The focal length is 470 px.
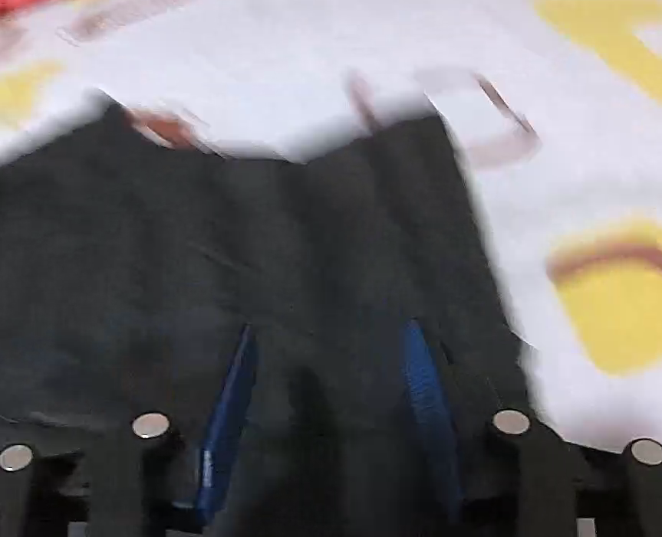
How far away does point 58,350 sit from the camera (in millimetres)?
197

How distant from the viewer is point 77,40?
1.805 ft

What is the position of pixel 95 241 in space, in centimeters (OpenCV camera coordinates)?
(-13.2, -1.3, 24.1)

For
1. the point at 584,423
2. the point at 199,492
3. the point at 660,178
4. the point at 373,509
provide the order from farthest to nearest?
the point at 660,178
the point at 584,423
the point at 373,509
the point at 199,492

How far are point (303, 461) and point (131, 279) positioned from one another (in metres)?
0.127

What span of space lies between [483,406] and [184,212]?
21.1cm

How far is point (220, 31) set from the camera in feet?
1.535

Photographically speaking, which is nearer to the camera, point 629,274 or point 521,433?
point 521,433

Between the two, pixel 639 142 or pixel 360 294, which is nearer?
pixel 360 294

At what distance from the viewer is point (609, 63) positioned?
341 mm

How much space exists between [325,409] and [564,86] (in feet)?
1.019

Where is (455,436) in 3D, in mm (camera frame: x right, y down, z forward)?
(21, 29, 76)

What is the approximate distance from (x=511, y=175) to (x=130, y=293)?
0.225 meters

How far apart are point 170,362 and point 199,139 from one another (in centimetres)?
19.5

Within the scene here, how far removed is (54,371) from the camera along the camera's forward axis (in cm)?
18.9

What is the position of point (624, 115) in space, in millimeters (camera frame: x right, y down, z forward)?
(223, -110, 293)

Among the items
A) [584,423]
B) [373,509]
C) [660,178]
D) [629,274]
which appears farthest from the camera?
[660,178]

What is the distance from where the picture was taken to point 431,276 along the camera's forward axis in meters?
0.196

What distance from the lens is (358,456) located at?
0.522 ft

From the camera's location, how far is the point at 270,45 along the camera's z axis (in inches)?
16.63

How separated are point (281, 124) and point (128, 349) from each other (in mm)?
201

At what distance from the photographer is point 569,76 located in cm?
33.4
